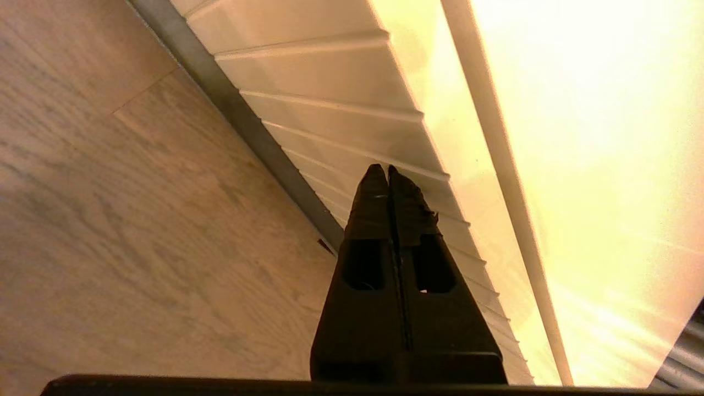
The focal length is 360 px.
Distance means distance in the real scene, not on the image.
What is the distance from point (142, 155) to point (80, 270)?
15.8cm

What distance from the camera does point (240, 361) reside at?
0.594 metres

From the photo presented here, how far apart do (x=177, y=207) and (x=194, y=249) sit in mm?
68

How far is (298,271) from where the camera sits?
0.613 meters

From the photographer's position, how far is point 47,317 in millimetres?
420

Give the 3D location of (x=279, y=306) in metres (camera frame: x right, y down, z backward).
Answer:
(-0.127, 0.185, -0.611)

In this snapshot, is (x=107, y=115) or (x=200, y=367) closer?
(x=107, y=115)

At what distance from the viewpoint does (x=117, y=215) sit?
435mm

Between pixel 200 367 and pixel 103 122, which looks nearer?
pixel 103 122

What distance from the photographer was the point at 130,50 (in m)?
0.398

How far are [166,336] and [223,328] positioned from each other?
83 millimetres

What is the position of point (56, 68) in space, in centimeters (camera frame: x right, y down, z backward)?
(-31.1, -13.8, -36.9)

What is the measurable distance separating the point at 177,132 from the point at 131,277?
0.200m

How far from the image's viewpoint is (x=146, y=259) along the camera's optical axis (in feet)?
1.534

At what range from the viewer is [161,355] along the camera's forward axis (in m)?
0.513

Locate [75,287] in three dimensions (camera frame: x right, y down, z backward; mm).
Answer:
(-340, 109, -429)

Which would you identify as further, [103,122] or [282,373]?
[282,373]

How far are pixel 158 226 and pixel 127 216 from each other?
1.48 inches

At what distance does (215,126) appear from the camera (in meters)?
0.472

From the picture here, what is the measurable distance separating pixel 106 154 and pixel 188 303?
0.773 ft

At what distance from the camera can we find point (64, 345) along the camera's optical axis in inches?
17.22
